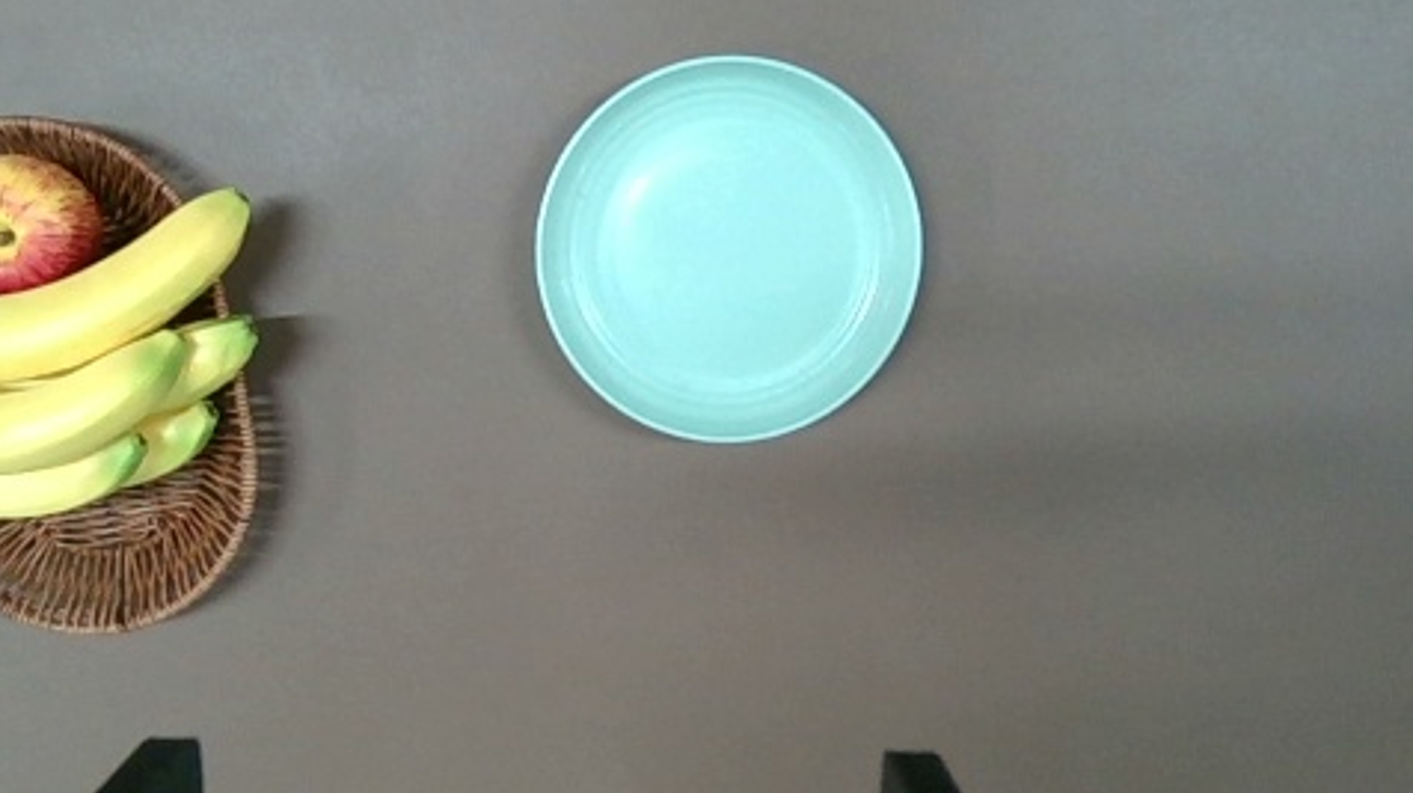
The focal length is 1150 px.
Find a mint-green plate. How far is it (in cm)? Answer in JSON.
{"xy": [728, 247], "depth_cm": 61.5}
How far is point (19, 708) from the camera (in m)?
0.68
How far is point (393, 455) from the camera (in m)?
0.64
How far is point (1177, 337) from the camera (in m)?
0.62
